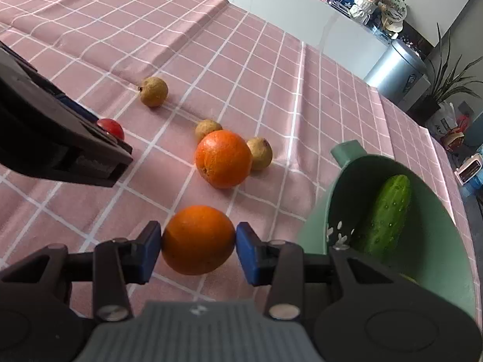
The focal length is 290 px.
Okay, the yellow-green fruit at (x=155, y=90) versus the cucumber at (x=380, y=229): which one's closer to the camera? The cucumber is nearer.
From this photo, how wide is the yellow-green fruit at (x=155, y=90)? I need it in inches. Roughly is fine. Just about 1 in.
